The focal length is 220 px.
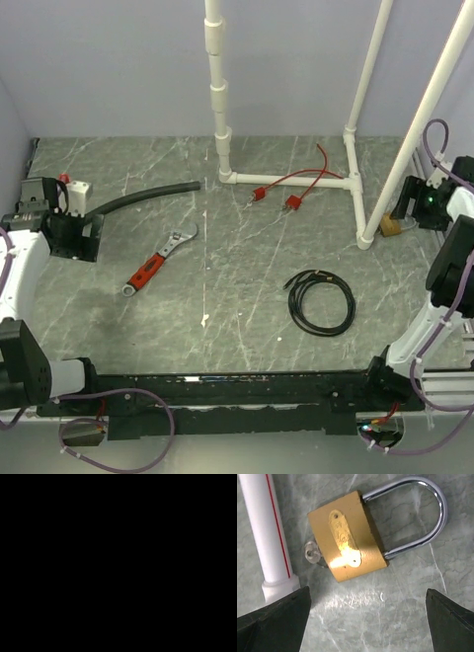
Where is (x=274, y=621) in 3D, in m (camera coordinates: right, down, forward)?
(-0.035, 0.026, 0.101)

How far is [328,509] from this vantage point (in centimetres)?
18.6

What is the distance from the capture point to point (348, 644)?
0.788ft

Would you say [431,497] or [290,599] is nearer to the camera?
[290,599]

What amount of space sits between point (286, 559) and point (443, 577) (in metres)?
0.142

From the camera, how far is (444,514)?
169 mm

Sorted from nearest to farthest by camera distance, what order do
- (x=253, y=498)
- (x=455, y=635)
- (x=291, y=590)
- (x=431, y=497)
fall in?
(x=455, y=635) < (x=431, y=497) < (x=253, y=498) < (x=291, y=590)

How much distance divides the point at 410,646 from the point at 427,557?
9.2cm

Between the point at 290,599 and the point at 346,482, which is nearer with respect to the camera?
the point at 290,599

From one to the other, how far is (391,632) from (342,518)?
118 mm

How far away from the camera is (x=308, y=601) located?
0.150 metres

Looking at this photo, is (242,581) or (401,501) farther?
(242,581)

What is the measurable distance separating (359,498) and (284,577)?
0.100 meters

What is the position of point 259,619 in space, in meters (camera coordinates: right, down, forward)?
(-0.039, 0.023, 0.093)

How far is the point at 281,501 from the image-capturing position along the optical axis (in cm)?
21.7

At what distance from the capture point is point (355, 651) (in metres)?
0.240

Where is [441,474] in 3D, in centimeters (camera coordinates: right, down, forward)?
(6.5, -6.6, 16.4)

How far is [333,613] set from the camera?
0.770 ft

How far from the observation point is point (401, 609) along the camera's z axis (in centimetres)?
20.7

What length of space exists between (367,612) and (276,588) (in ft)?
0.285

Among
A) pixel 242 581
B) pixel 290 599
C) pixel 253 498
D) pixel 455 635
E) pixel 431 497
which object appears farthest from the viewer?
pixel 242 581

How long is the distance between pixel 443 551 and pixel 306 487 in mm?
132

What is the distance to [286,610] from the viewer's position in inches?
4.44
